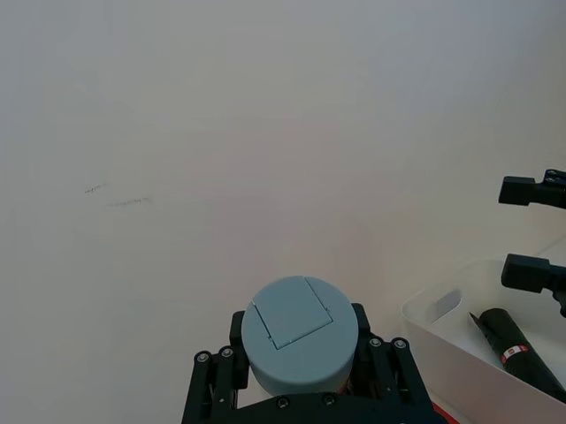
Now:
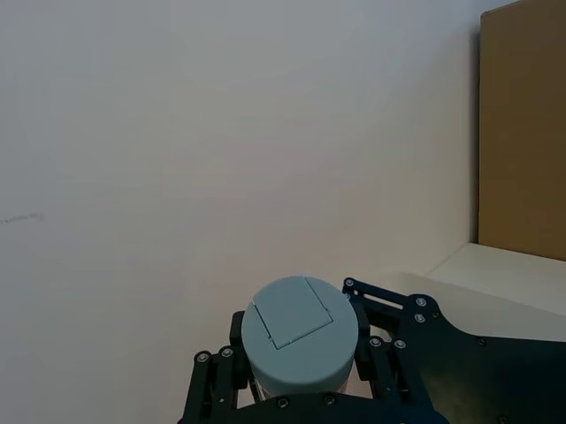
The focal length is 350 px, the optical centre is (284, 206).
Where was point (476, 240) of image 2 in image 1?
out of view
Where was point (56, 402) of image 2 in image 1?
[164, 362]
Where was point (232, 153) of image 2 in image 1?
[315, 137]
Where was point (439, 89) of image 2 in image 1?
[543, 57]
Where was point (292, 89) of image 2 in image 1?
[376, 69]
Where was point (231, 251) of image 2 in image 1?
[314, 233]
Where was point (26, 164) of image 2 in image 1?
[137, 152]
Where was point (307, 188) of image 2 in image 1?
[390, 171]
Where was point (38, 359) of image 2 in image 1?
[149, 323]
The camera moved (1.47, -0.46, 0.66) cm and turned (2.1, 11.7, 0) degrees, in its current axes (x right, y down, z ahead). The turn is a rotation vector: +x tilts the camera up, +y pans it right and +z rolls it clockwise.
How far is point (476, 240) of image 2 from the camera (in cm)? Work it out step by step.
Match in image 1: out of view, so can't triangulate
Estimated depth: about 91.7 cm
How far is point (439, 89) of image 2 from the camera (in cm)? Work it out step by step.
Match in image 1: (543, 57)
Lens distortion: small
Corrected for the turn = (543, 57) rotated by (-2.1, -11.7, 0) degrees = (443, 88)
Shift in x = 443 - 439 = 4 px, too small to triangulate
Estimated depth: about 70.7 cm
